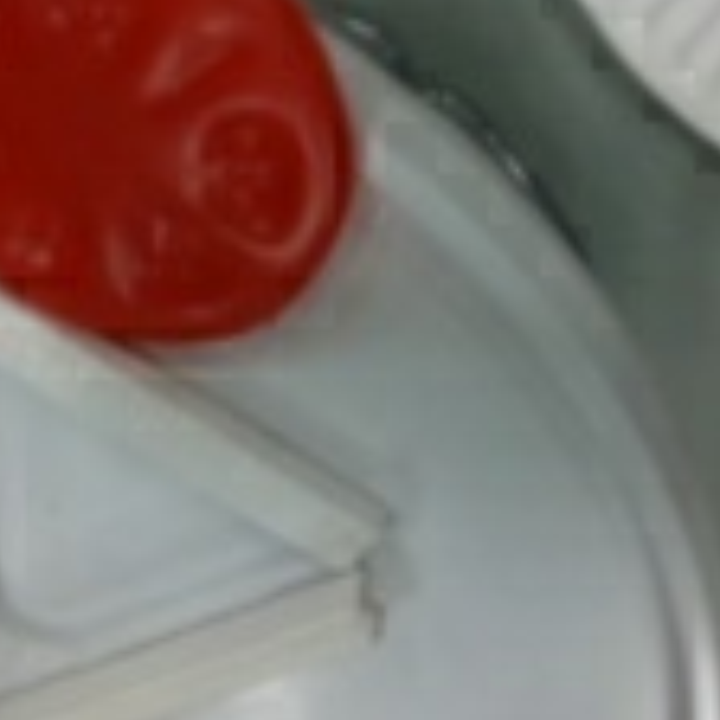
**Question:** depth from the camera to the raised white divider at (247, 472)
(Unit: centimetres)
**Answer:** 15.1

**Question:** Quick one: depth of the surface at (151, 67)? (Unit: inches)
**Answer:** 5.0

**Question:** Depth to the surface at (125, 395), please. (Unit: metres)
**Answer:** 0.149

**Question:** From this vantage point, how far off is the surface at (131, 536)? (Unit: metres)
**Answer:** 0.163

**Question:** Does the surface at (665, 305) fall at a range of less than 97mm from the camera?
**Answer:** No

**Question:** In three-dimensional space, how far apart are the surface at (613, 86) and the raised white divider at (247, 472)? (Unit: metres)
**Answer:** 0.122

